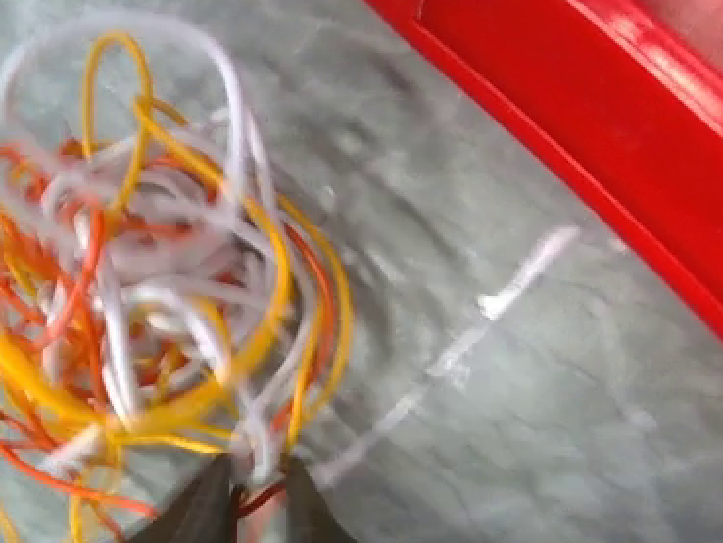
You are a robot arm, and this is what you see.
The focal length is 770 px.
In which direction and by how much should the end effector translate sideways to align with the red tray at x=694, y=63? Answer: 5.3 centimetres to the right.
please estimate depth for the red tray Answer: ~8.9 centimetres.
